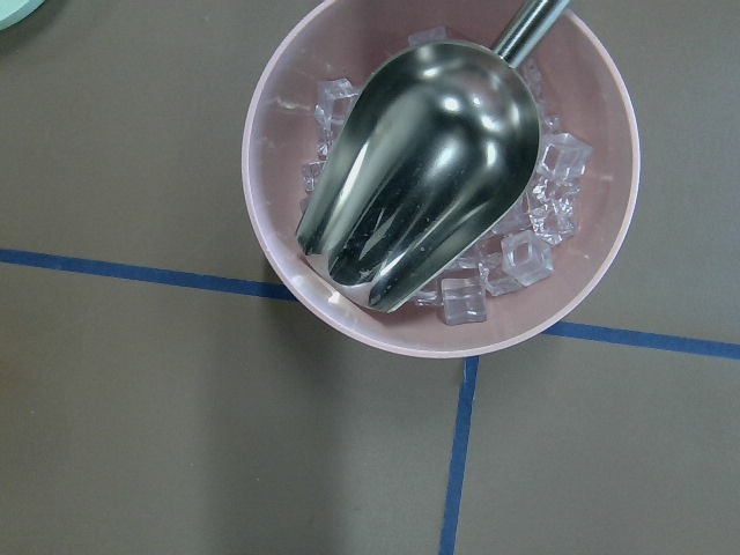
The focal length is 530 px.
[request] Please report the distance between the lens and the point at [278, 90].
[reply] around 289 millimeters
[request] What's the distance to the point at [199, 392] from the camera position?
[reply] around 369 millimeters
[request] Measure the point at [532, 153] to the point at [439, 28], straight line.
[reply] around 104 millimeters
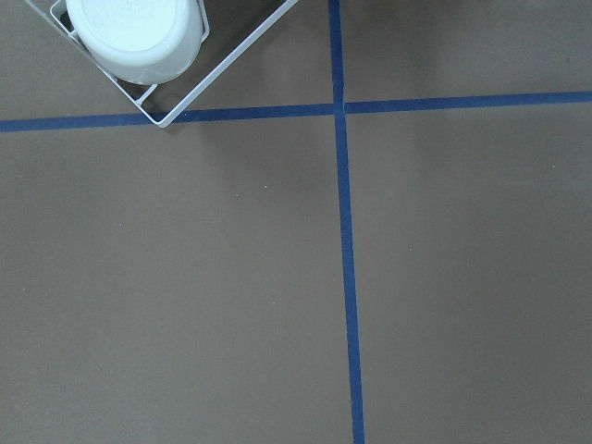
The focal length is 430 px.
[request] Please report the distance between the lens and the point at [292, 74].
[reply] around 360 millimeters
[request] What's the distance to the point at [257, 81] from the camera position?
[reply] around 359 millimeters
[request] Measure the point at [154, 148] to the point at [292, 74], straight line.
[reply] around 130 millimeters
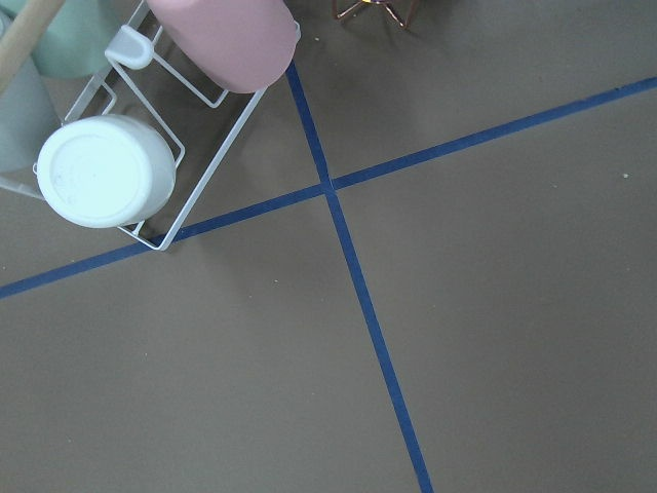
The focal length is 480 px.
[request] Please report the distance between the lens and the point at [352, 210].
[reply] around 402 millimeters
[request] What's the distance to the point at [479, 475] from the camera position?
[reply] around 391 millimeters
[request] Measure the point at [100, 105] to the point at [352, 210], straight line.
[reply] around 229 millimeters
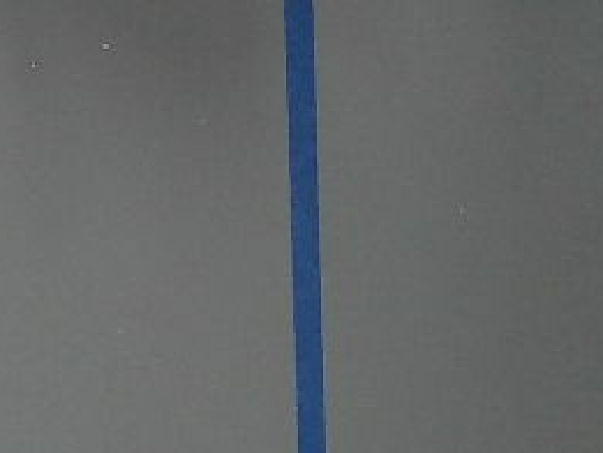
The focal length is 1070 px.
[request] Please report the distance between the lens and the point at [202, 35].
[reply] around 364 millimeters
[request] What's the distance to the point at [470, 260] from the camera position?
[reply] around 382 millimeters
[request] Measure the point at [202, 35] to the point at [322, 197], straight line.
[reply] around 68 millimeters
